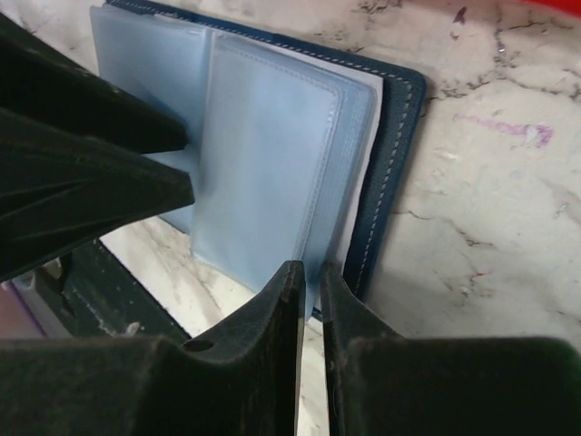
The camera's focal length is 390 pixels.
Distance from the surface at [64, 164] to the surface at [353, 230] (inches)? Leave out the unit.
3.8
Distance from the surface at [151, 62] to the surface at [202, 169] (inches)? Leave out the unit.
2.0
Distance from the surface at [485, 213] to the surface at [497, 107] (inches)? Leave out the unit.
1.2
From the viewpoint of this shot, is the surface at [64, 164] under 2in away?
no
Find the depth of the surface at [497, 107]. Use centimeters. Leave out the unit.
10.5
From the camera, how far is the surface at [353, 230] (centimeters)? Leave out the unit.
13.8
